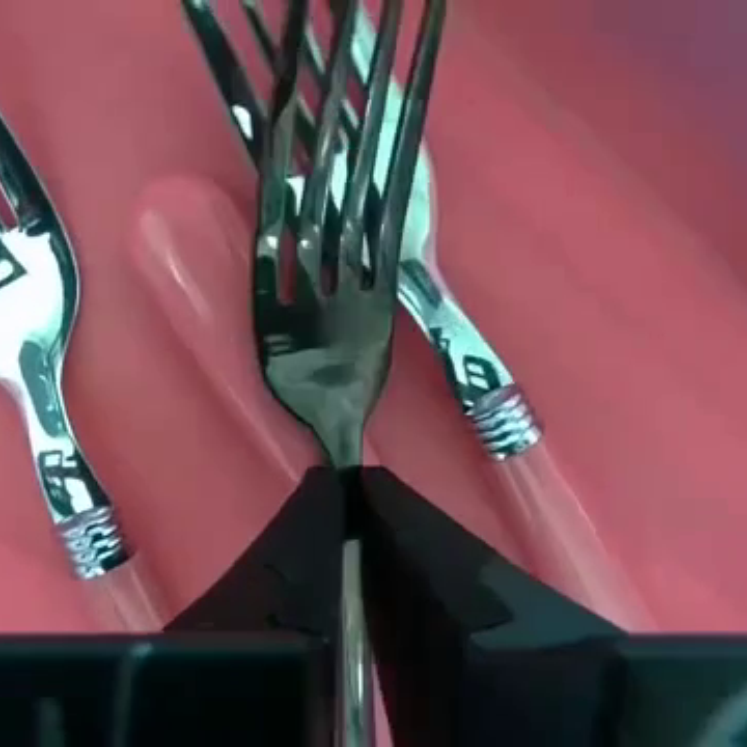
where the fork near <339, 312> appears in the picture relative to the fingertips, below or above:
above
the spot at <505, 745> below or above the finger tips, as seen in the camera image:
below
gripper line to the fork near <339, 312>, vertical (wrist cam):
28 mm up
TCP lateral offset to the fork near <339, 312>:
4 mm left
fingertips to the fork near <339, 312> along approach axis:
6 mm
